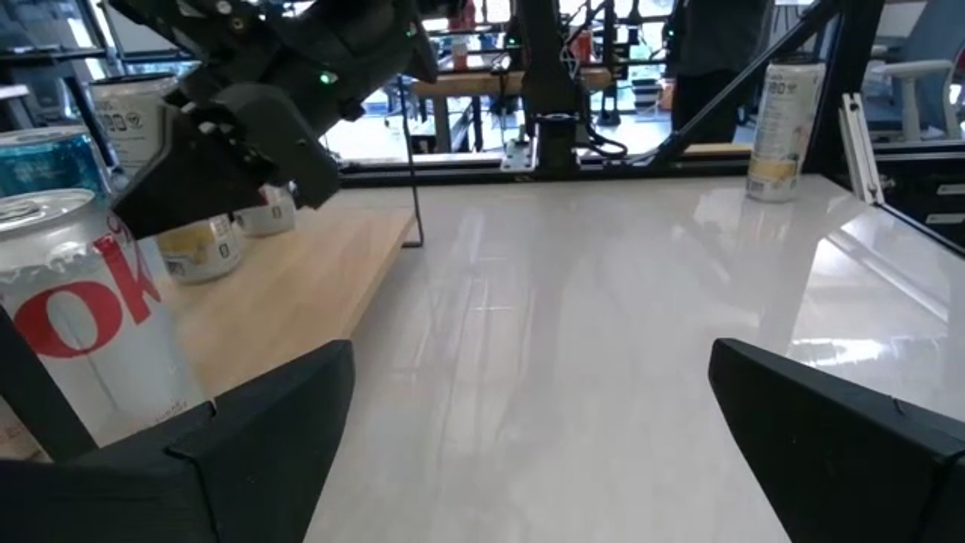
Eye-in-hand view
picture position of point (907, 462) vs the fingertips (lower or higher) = lower
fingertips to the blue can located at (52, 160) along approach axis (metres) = 0.18
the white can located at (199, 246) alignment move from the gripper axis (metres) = 0.24 to the left, 0.06 down
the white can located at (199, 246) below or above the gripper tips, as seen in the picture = above
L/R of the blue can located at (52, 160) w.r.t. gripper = left
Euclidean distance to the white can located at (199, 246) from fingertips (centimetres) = 38
